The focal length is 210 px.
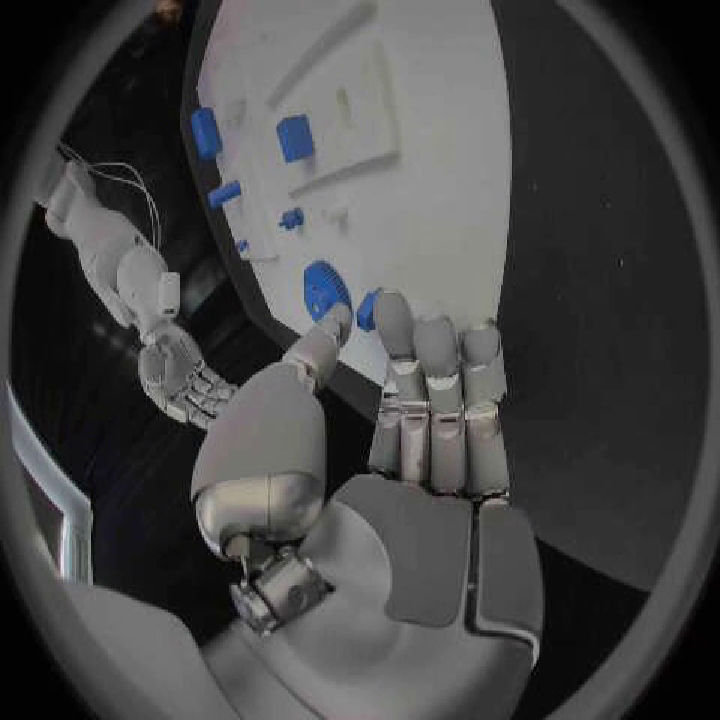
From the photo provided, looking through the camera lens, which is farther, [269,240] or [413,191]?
[269,240]

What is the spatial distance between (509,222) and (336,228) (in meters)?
0.118

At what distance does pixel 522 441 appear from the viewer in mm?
132

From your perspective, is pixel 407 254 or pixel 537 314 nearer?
pixel 537 314

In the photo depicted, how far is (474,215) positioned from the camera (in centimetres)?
8.0

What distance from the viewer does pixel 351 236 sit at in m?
0.139

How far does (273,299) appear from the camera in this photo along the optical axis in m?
0.330

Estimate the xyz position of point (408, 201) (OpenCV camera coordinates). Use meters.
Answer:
(0.024, -0.070, 0.098)

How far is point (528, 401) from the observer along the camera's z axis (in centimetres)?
11.3

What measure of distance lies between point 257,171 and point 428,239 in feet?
0.624

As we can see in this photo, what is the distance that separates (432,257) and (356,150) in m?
0.065

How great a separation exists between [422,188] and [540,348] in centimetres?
9.8

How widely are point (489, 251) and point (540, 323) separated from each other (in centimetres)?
4.3

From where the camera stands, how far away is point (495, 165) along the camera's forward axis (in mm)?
61

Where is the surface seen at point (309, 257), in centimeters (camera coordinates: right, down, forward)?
(-5.5, -8.2, 18.9)

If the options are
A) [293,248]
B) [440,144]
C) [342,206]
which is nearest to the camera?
[440,144]

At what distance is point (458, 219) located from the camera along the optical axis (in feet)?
0.283

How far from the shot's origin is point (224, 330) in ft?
3.664

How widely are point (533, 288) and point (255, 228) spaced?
0.284m

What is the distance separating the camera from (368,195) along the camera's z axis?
0.111 meters

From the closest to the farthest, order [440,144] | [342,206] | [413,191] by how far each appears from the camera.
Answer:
[440,144] → [413,191] → [342,206]

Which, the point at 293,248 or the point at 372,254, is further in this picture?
the point at 293,248

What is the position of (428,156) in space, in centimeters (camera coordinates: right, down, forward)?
(3.1, -7.9, 7.7)
